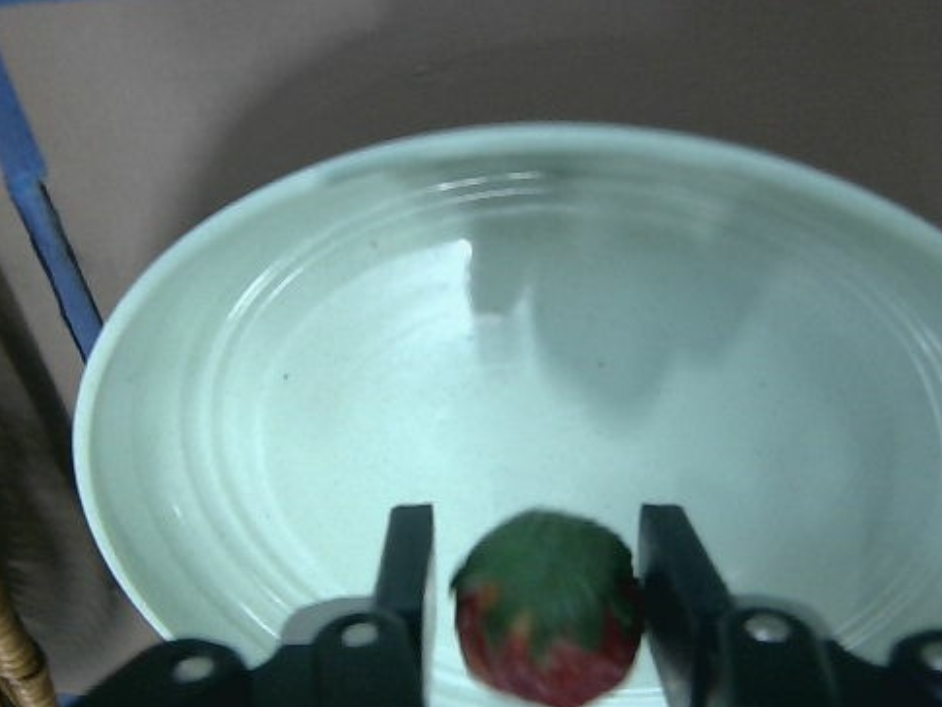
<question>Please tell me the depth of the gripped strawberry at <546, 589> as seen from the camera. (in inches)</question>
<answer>5.3 inches.</answer>
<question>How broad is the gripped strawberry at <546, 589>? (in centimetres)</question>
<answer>3.0 centimetres.</answer>
